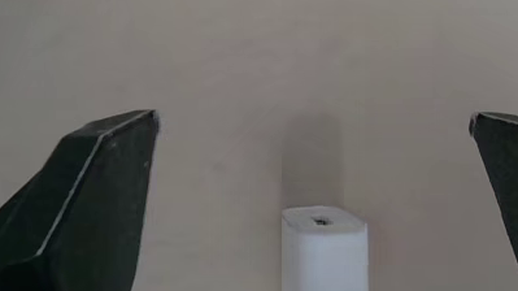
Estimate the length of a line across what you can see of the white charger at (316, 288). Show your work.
Actual size ≈ 2.9 cm
Endpoints: (282, 289), (367, 287)
Size in the image = √((367 - 282)² + (289 - 287)²) = 85 px
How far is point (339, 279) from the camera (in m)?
0.160
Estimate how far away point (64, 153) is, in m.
0.072
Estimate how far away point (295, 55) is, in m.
0.191
